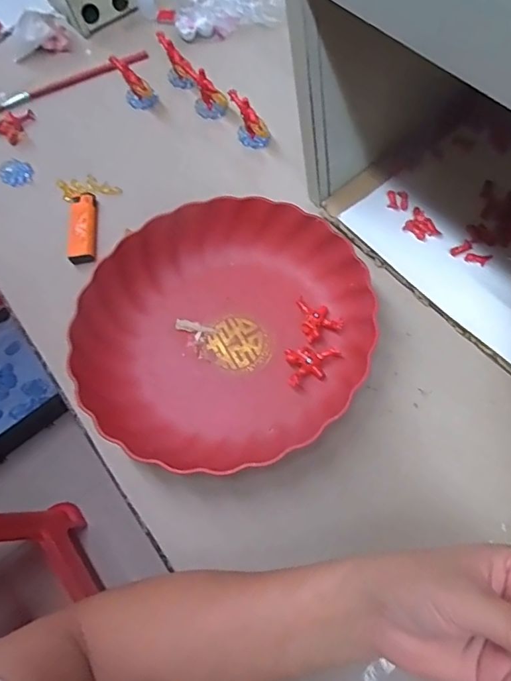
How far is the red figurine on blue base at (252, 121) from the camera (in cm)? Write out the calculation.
Edges: (236, 91), (250, 148)
Actual span ≈ 6.4 cm
Span in pixels = √((250 − 236)² + (148 − 91)²) = 59 px
Focal length ≈ 480 px
Depth = focal length × actual span / span in pixels = 480 × 6.4 / 59 = 52.1 cm
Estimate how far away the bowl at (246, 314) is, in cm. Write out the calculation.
Edges: (69, 335), (378, 335)
Actual span ≈ 26.9 cm
Span in pixels = 378 − 69 = 309 px
Depth = focal length × actual span / span in pixels = 480 × 26.9 / 309 = 41.8 cm
